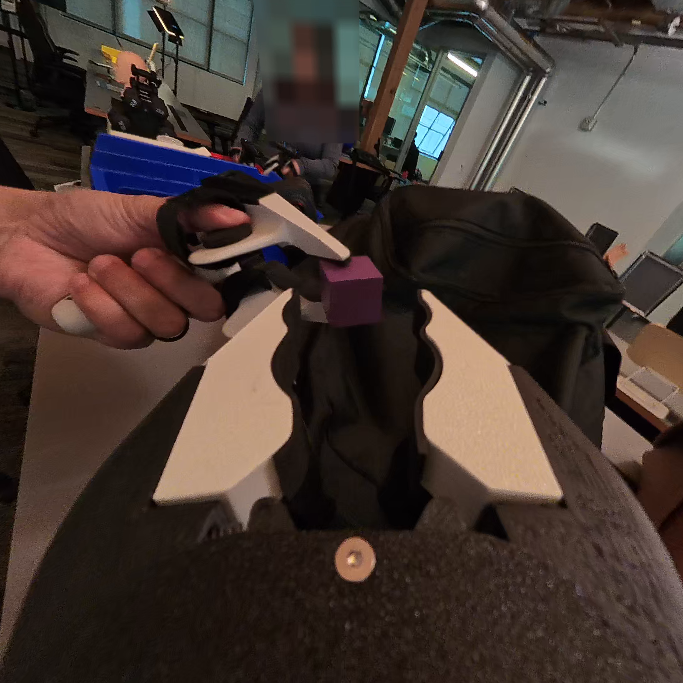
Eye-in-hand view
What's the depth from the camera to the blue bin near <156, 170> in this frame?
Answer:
Around 56.6 centimetres.
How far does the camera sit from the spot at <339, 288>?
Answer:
Around 14.9 centimetres.
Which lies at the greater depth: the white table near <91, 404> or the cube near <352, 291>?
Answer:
The white table.
